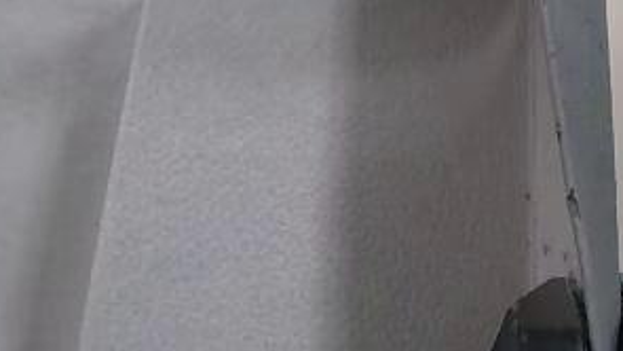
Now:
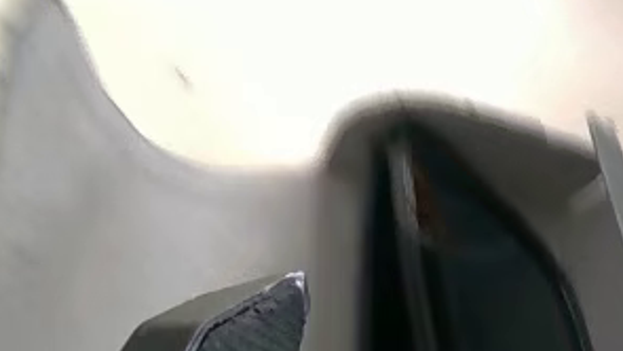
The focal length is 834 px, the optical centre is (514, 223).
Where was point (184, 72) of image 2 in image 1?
out of view
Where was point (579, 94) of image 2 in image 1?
out of view
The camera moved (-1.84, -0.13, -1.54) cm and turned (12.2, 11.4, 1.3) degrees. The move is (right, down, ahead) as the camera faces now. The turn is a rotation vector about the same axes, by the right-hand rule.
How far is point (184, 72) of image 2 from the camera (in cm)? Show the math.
Match in image 1: out of view, so can't triangulate
Depth ≈ 16.4 cm
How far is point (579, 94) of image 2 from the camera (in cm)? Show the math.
Match in image 1: out of view, so can't triangulate
Depth ≈ 20.7 cm
